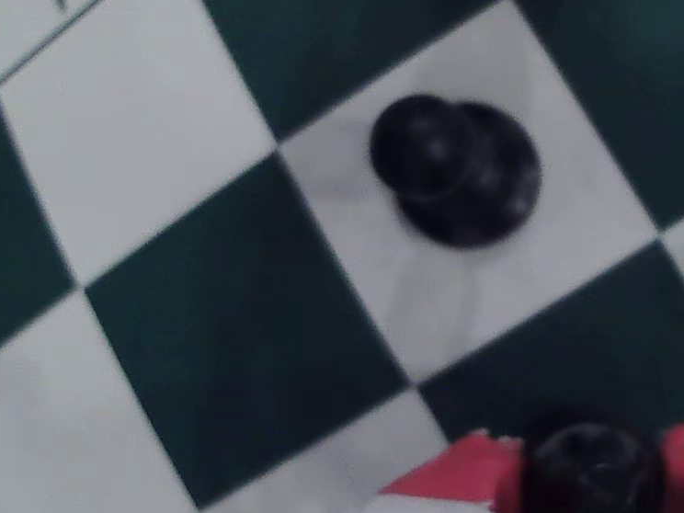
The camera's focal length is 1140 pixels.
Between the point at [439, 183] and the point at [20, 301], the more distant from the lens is the point at [20, 301].
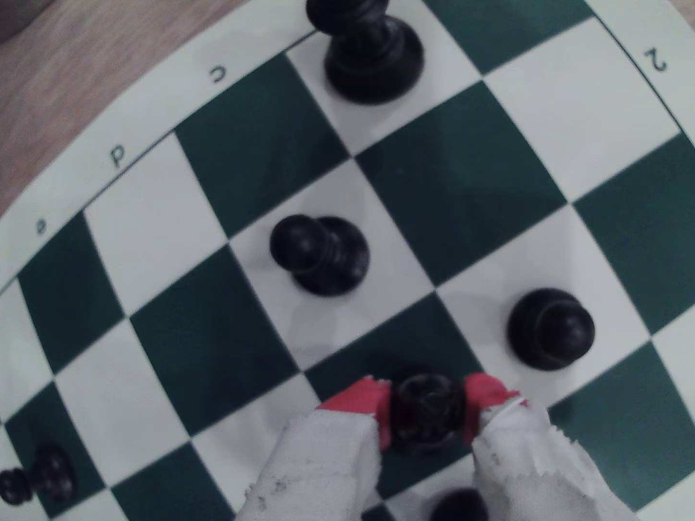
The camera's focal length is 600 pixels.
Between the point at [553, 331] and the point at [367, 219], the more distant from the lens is the point at [367, 219].
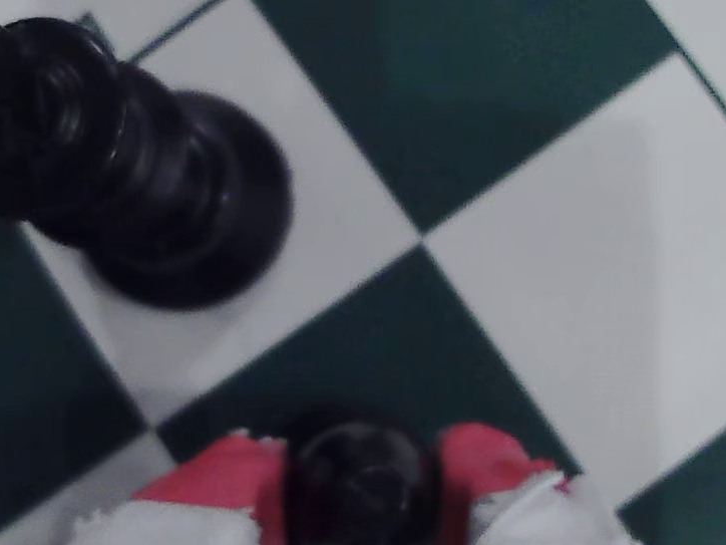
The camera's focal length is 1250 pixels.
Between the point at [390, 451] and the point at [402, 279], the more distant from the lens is the point at [402, 279].
